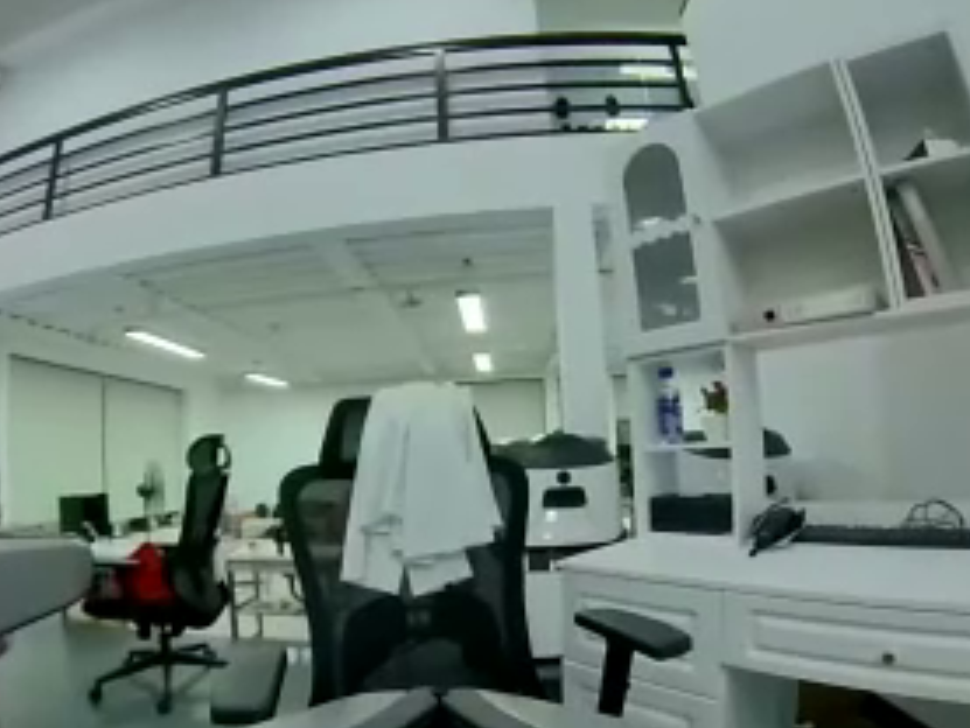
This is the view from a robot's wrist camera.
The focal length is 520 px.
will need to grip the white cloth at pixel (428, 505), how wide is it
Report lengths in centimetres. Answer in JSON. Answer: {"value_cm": 27.0}
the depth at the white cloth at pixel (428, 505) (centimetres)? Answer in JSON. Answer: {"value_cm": 101.6}
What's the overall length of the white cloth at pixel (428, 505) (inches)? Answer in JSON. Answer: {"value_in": 17.1}
